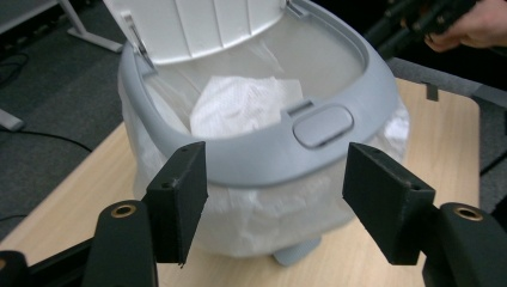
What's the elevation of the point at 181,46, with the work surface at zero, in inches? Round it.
Approx. 9 inches
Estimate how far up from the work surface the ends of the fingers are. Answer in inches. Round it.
Approx. 11 inches
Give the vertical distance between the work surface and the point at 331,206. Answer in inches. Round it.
Approx. 8 inches
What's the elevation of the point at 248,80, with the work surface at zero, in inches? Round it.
Approx. 7 inches
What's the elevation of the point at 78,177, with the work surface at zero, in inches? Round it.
Approx. 0 inches
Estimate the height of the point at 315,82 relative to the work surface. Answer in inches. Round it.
Approx. 8 inches
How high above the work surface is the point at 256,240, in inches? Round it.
Approx. 8 inches
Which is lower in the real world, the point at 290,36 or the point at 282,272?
The point at 282,272
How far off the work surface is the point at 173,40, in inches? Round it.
Approx. 10 inches
